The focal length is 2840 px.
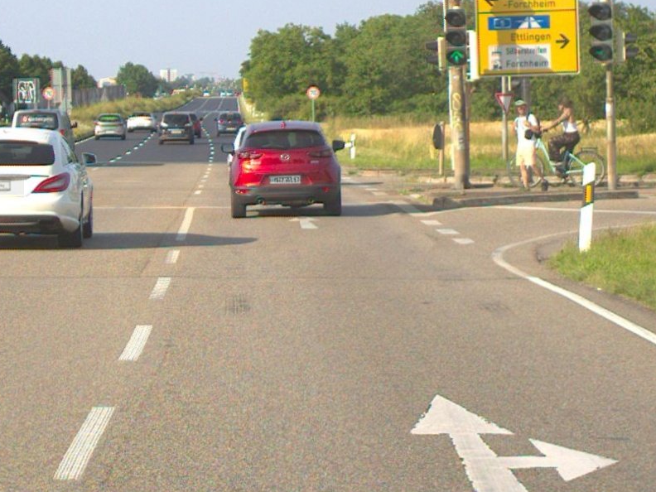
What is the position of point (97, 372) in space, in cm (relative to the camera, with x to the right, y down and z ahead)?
(-136, 74, 1678)

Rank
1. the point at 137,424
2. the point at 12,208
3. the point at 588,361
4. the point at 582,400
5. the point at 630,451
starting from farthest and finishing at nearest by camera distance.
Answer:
the point at 12,208, the point at 588,361, the point at 582,400, the point at 137,424, the point at 630,451

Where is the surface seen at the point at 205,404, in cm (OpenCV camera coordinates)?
(-64, 82, 1476)

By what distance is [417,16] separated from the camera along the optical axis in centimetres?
5575

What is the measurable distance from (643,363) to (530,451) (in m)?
4.66

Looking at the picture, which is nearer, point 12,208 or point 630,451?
point 630,451

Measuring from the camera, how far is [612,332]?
64.1ft

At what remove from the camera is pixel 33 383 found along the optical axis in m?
15.9

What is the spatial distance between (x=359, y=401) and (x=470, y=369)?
194cm

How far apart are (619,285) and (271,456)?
1223 cm

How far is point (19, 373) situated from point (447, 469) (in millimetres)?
5098

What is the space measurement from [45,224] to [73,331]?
40.9 ft

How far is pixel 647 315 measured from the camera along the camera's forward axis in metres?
21.1

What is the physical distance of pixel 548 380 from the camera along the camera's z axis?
16.2 metres

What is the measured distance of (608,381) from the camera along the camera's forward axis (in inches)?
638

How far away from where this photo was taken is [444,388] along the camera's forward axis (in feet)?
51.2

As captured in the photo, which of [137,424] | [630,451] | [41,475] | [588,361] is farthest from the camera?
[588,361]

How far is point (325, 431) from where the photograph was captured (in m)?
13.7

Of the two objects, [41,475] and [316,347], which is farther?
[316,347]

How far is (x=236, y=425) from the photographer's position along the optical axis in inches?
549

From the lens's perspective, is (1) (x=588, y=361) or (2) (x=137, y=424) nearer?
(2) (x=137, y=424)

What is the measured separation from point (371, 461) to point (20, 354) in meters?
5.96

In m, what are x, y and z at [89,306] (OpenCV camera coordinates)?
(-1.89, 0.48, 22.53)
